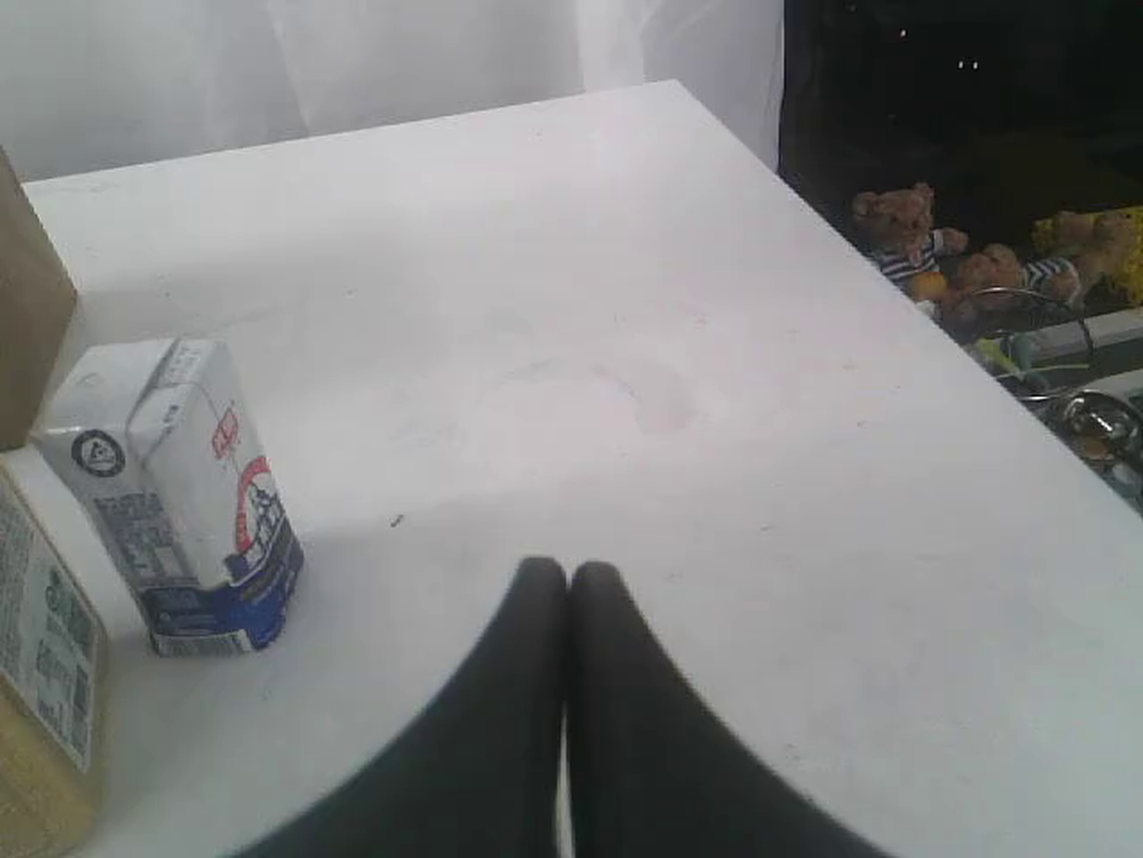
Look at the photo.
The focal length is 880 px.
Prompt: Check the length of the small boxy carton. A rough figure will do. Spell it out.
Response: Eleven centimetres.

Prompt: Please tell me the depth of the small boxy carton as seen from the camera. A rough figure will do. Spell it out.
Response: Twenty-six centimetres.

